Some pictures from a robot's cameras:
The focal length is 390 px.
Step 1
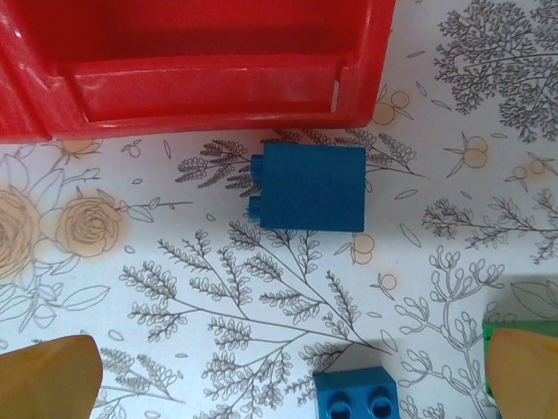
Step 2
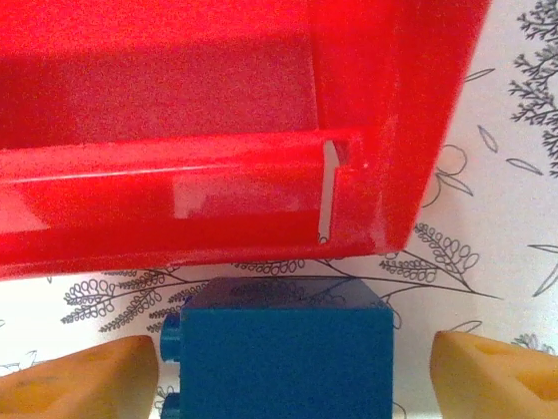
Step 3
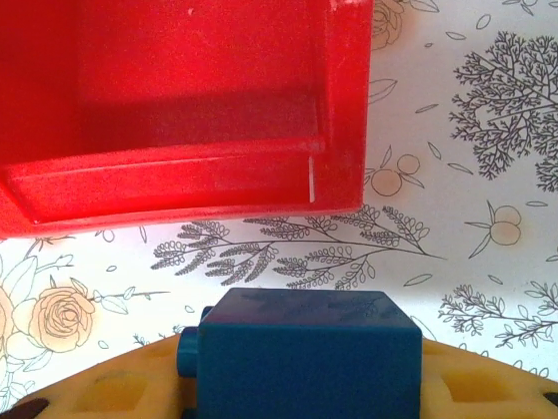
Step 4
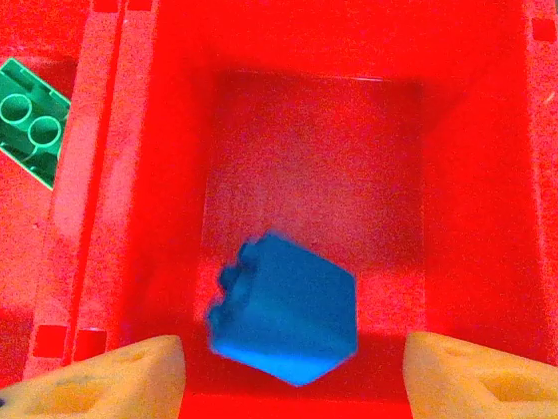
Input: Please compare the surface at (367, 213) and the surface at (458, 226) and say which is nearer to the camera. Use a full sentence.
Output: Between the surface at (367, 213) and the surface at (458, 226), the one more in the foreground is the surface at (458, 226).
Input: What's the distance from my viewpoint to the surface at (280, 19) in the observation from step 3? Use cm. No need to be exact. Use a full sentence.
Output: Relative to the camera, the surface at (280, 19) in the observation from step 3 sits at a depth of 16 cm.
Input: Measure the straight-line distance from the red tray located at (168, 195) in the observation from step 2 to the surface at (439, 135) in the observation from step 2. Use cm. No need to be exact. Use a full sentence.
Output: Between the red tray located at (168, 195) in the observation from step 2 and the surface at (439, 135) in the observation from step 2, the distance is 4 cm.
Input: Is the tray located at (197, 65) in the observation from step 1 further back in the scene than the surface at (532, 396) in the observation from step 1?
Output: yes
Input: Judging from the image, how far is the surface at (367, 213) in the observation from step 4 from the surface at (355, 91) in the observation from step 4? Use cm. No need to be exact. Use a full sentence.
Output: The distance separating the surface at (367, 213) in the observation from step 4 and the surface at (355, 91) in the observation from step 4 is roughly 6 cm.
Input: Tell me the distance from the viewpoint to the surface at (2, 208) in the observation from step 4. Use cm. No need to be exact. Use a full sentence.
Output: The distance between the lens and the surface at (2, 208) in the observation from step 4 is 17 cm.
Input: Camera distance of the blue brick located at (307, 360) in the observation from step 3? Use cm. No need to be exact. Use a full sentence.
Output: The depth at the blue brick located at (307, 360) in the observation from step 3 is 7 cm.
